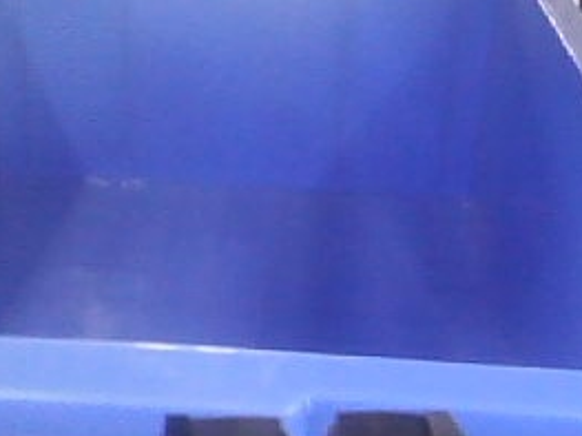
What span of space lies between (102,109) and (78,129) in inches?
0.81

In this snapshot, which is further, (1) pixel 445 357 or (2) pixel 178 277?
(2) pixel 178 277

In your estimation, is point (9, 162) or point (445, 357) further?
point (9, 162)

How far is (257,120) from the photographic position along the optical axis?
0.702 meters

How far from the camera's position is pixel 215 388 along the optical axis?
243 millimetres

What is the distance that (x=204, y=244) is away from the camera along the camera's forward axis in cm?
63.9

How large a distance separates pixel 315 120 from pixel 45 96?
171 mm

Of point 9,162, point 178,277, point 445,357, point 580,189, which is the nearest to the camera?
point 580,189

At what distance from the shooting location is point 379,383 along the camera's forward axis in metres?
0.244

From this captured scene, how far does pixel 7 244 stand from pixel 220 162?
149mm

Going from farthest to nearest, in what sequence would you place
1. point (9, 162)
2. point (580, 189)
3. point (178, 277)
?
point (9, 162) > point (178, 277) > point (580, 189)

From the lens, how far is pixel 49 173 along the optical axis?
71.1 cm

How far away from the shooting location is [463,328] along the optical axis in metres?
0.562

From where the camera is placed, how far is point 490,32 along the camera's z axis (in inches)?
26.53

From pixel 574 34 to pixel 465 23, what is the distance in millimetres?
199

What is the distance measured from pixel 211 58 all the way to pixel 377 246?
0.530 ft

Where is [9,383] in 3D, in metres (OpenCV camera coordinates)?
(-0.062, 0.036, 0.244)

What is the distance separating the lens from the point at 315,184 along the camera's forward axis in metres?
0.713

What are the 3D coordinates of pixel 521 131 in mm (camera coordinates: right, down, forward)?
(117, -44, 555)

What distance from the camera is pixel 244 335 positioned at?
555 mm

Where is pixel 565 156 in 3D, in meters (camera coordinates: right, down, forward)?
(0.114, -0.026, 0.455)

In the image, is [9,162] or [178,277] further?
[9,162]

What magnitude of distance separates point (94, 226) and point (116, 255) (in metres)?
0.038
